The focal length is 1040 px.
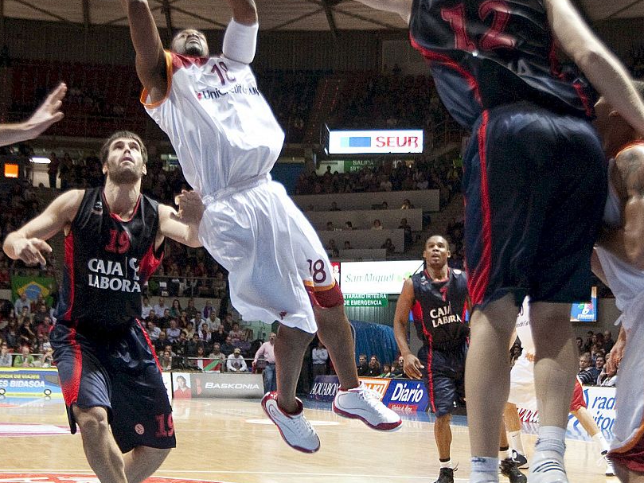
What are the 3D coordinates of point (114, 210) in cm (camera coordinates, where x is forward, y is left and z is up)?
(588, 118, 17)

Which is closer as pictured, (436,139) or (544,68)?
(544,68)

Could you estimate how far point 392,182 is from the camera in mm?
33451

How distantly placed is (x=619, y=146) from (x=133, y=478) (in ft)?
11.3

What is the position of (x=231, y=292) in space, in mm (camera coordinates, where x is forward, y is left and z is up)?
(5158, 451, -254)

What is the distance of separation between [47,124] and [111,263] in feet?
3.86

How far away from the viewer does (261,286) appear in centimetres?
509

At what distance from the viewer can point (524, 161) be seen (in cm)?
357

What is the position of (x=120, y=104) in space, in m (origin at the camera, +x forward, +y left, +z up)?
(34.01, 6.58, 4.46)

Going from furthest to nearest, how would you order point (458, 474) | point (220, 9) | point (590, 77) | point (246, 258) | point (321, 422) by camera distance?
1. point (220, 9)
2. point (321, 422)
3. point (458, 474)
4. point (246, 258)
5. point (590, 77)

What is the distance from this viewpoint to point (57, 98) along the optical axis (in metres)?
4.79

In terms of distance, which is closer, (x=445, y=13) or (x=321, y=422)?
(x=445, y=13)

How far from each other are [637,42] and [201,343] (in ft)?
53.5

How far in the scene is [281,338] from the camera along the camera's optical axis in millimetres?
5338

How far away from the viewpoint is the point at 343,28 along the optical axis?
3397 cm

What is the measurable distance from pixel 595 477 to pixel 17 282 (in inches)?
850

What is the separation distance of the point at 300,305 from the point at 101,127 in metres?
29.7

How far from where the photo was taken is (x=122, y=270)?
580 centimetres

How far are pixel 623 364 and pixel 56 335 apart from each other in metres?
3.22

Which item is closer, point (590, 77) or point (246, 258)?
point (590, 77)

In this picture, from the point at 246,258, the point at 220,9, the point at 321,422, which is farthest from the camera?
the point at 220,9

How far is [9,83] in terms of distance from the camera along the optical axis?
3314 cm

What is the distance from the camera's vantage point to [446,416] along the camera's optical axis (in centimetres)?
899
